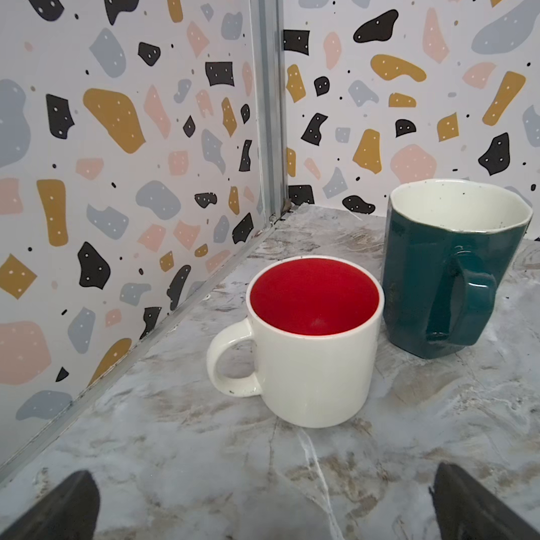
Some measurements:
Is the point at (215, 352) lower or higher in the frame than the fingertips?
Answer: higher
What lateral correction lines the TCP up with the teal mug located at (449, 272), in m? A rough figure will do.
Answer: right by 0.11 m
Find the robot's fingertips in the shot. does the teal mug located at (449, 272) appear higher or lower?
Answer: higher
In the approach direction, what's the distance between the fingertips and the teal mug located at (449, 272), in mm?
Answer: approx. 129 mm
